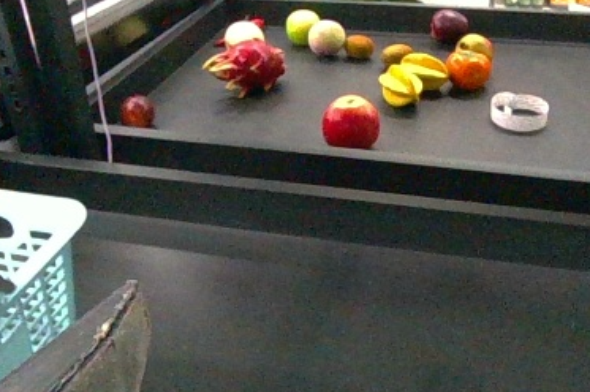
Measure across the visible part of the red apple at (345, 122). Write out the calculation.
Real span ≈ 9.5 cm
Opposite edges: (321, 122), (380, 122)
Span in the image = 380 - 321 = 59 px
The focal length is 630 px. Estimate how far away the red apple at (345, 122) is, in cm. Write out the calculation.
Depth = focal length * real span / span in the image = 630 * 9.5 / 59 = 101.4 cm
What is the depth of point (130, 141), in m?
0.93
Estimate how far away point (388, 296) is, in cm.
71.9
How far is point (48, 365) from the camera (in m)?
0.08
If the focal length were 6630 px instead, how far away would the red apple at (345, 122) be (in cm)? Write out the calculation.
Depth = focal length * real span / span in the image = 6630 * 9.5 / 59 = 1067.5 cm
